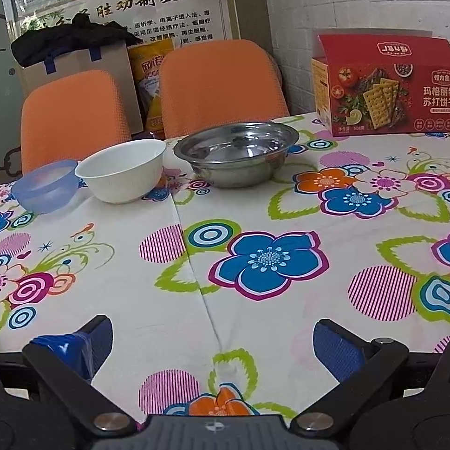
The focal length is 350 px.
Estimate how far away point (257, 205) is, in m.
0.349
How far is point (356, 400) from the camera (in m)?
0.063
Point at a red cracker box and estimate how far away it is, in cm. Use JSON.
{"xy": [375, 84], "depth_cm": 43.3}
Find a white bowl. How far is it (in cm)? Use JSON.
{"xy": [122, 176], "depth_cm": 36.3}
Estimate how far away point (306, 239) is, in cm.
28.8
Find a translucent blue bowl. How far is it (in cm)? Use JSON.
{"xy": [44, 189], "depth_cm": 38.7}
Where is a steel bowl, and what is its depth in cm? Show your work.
Position in the image: (217, 162)
Edge pixels: (189, 163), (289, 146)
Span in pixels = √((289 − 189)² + (163 − 146)²) = 101 px
Physical span ≈ 10.6 cm
Depth = focal length × physical span / span in pixels = 350 × 10.6 / 101 = 36.7 cm
